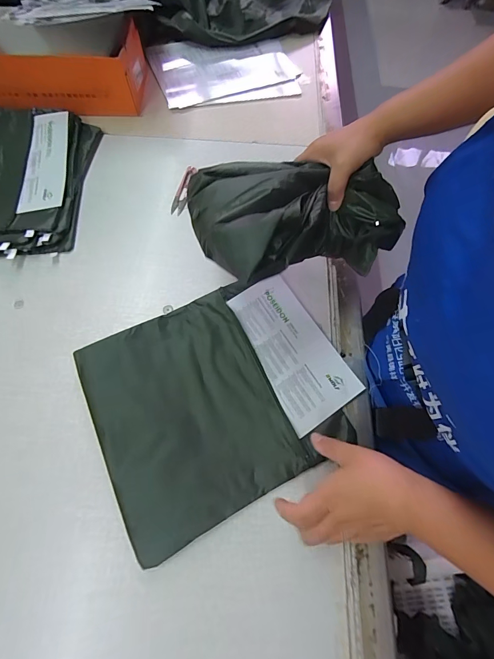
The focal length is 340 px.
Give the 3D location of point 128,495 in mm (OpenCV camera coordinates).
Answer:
(-135, 183, 425)

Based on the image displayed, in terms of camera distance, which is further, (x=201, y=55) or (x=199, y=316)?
(x=201, y=55)

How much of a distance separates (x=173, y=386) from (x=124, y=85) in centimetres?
56.0

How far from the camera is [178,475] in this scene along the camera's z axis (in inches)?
16.78

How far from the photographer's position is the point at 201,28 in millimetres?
686

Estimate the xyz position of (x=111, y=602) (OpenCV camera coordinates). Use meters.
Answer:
(-0.144, 0.283, 0.415)

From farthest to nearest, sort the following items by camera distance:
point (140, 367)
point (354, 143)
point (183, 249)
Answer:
point (183, 249) → point (140, 367) → point (354, 143)

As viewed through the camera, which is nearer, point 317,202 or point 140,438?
point 317,202

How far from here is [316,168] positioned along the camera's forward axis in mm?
383

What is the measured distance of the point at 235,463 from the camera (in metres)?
0.439

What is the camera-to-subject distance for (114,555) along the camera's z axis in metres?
0.426

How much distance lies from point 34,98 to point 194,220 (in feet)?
1.649

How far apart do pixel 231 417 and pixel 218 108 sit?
605 mm

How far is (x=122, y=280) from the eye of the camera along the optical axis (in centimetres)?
52.0

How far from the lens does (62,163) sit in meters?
0.568

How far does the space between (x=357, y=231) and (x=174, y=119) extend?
18.82 inches

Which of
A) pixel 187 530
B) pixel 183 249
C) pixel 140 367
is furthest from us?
pixel 183 249

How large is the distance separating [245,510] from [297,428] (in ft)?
0.358

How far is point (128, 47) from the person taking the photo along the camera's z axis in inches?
23.64

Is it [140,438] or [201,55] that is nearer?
[140,438]

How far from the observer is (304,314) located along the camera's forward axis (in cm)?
50.0

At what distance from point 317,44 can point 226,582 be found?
1.068 metres

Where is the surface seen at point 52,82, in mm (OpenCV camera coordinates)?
(-351, -451, 556)
